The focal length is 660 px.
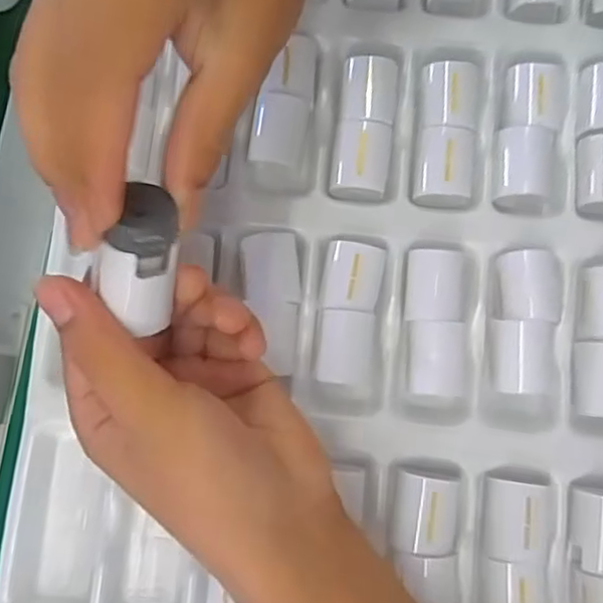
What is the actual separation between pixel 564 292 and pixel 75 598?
28.8 centimetres

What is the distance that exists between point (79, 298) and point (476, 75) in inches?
9.19

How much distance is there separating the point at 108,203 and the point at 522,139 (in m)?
0.22

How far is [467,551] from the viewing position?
322 millimetres

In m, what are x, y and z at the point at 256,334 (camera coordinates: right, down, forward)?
(-0.017, 0.012, 0.252)

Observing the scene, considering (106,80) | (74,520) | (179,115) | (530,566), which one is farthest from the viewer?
(74,520)

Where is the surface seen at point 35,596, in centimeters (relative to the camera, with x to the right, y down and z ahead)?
(-13.1, 14.5, 32.9)

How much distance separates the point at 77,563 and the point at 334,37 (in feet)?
1.01

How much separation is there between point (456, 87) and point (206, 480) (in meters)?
0.23

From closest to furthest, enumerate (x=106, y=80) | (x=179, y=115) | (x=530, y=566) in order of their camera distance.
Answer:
(x=106, y=80), (x=179, y=115), (x=530, y=566)

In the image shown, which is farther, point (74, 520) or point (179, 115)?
point (74, 520)

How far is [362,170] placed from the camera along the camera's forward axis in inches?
13.20

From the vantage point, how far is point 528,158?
32.9cm

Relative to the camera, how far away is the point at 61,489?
34.4 cm

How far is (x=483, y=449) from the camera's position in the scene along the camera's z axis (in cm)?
32.5

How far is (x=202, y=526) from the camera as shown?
232 mm

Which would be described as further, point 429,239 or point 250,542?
point 429,239

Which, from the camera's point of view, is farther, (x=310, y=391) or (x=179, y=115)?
(x=310, y=391)

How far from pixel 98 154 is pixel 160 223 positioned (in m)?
0.03

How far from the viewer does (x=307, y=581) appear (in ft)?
0.78

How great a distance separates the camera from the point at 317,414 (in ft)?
1.08

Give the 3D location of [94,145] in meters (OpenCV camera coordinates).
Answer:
(-0.061, -0.046, 0.193)

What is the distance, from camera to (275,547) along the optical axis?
0.766 ft
